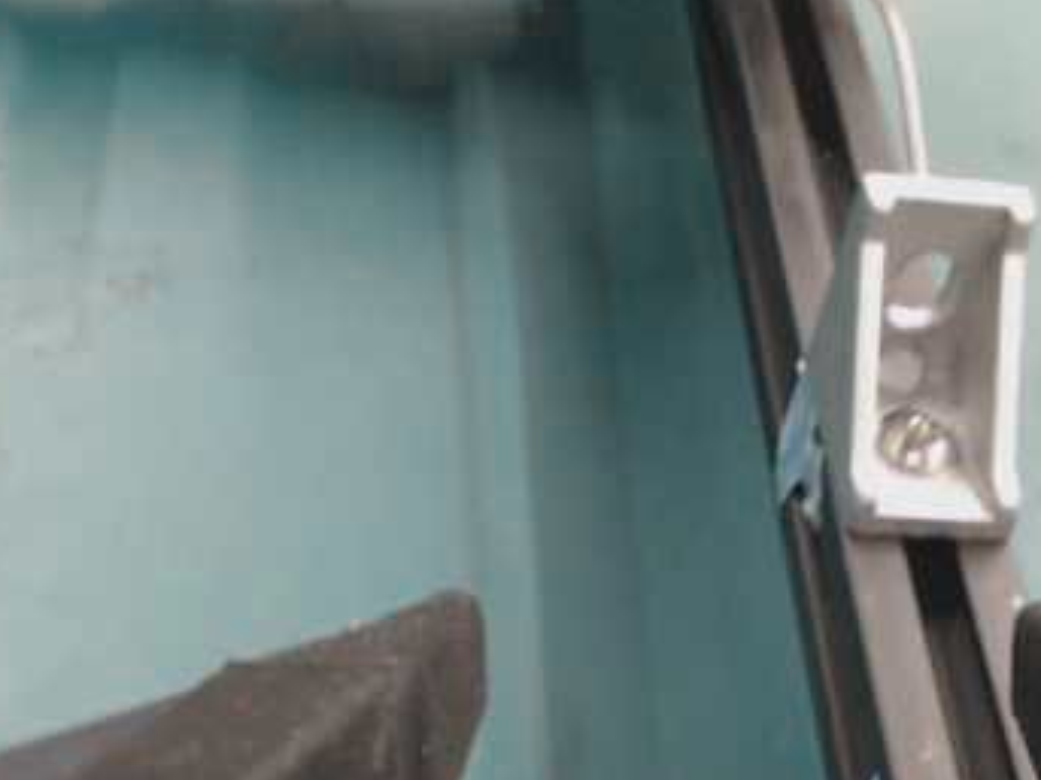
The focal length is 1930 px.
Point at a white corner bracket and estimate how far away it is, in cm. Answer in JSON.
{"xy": [915, 356], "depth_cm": 22.0}
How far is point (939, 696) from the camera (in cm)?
19.8
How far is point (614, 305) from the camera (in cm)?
28.7
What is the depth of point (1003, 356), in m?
0.210
